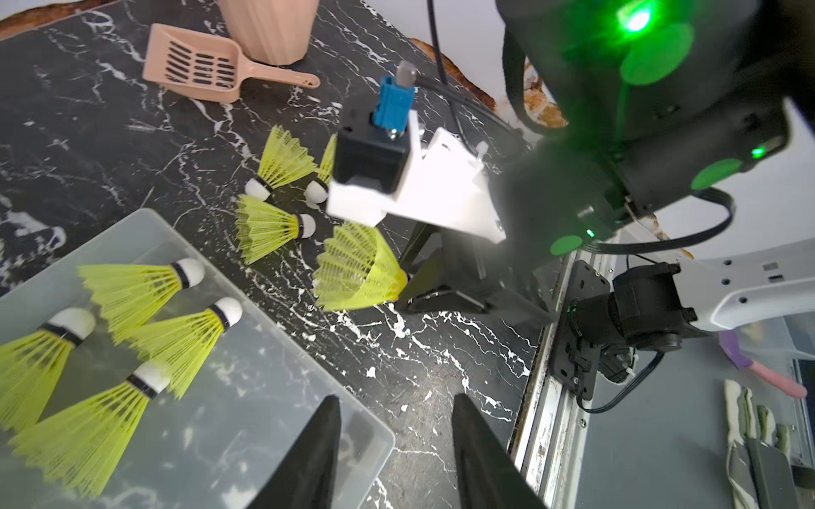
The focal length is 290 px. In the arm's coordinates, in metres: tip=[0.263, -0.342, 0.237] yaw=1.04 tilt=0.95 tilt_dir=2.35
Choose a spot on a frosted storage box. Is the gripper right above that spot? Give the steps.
Frosted storage box: at (264, 418)
Spot straight below the gripper: (321, 396)
Gap right in the image ≈ -0.050 m
Gap up in the image ≈ -0.016 m
Image right, in the arm's axes = (cos(yaw), sin(yaw)) = (cos(1.04), sin(1.04)) = (0.506, 0.862)
Image up, in the arm's axes = (-sin(yaw), cos(yaw)) = (-0.862, 0.506)
Move = gap right × image right + gap up × image up = -0.050 × (0.506, 0.862) + (-0.016) × (-0.862, 0.506) = (-0.012, -0.051) m
Target = tip + move = (0.263, -0.342) + (-0.012, -0.051) = (0.251, -0.393) m
Length of the move = √((-0.012)² + (-0.051)²) = 0.052 m
Lined up (within 0.02 m)? 0.052 ≥ 0.02, so no
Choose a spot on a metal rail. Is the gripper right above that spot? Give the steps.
Metal rail: at (552, 396)
Spot straight below the gripper: (321, 396)
Gap right in the image ≈ 0.299 m
Gap up in the image ≈ -0.001 m
Image right, in the arm's axes = (cos(yaw), sin(yaw)) = (cos(1.04), sin(1.04)) = (0.506, 0.862)
Image up, in the arm's axes = (-sin(yaw), cos(yaw)) = (-0.862, 0.506)
Move = gap right × image right + gap up × image up = 0.299 × (0.506, 0.862) + (-0.001) × (-0.862, 0.506) = (0.152, 0.257) m
Target = tip + move = (0.263, -0.342) + (0.152, 0.257) = (0.415, -0.085) m
Length of the move = √(0.152² + 0.257²) = 0.299 m
Lined up (within 0.02 m)? 0.299 ≥ 0.02, so no
